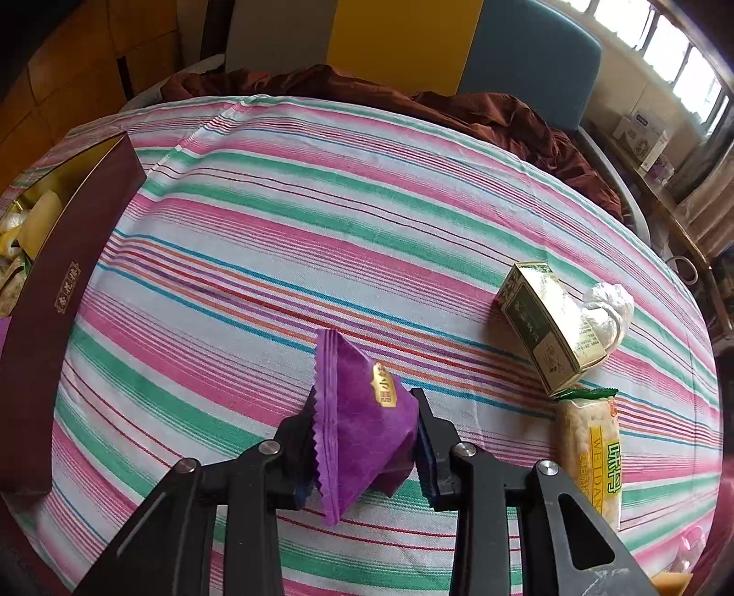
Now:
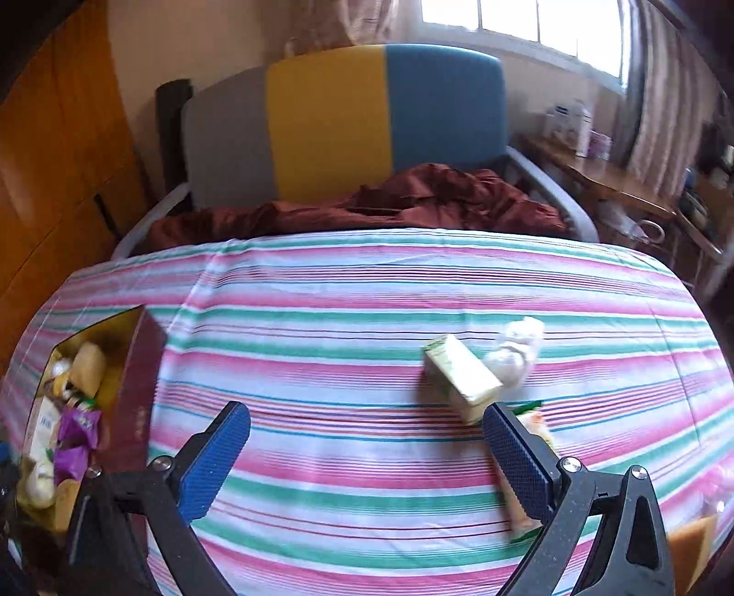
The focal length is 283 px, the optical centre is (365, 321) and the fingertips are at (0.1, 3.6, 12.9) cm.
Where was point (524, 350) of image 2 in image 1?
[620, 321]
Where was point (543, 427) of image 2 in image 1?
[615, 425]
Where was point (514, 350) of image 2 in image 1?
[612, 316]
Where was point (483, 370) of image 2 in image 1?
[589, 325]
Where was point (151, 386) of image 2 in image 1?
[101, 239]
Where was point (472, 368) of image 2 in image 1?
[575, 316]
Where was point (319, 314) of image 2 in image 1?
[363, 185]
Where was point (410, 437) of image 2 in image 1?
[470, 391]
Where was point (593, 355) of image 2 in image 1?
[649, 359]
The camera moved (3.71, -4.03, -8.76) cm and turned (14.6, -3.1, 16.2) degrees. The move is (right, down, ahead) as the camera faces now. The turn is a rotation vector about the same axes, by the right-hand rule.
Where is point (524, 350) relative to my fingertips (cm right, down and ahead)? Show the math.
Same point in image 1: (620, 321)
Lens distortion: too large to triangulate
Depth by eye ≈ 20.8 cm
Right of the camera ≈ 13.3 cm
Down from the camera ≈ 2.5 cm
From the fingertips = (right, down, depth) - fingertips = (13.3, 2.5, 20.8) - (0.1, 3.6, 12.9) = (13.2, -1.1, 7.9) cm
If I closed now, would that point be between the fingertips? no
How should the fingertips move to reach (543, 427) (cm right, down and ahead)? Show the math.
Same point in image 1: (615, 425)
Lens distortion: too large to triangulate
Depth by eye ≈ 17.8 cm
Right of the camera ≈ 14.0 cm
Down from the camera ≈ 8.4 cm
From the fingertips = (right, down, depth) - fingertips = (14.0, 8.4, 17.8) - (0.1, 3.6, 12.9) = (13.9, 4.8, 4.9) cm
If I closed now, would that point be between the fingertips? no
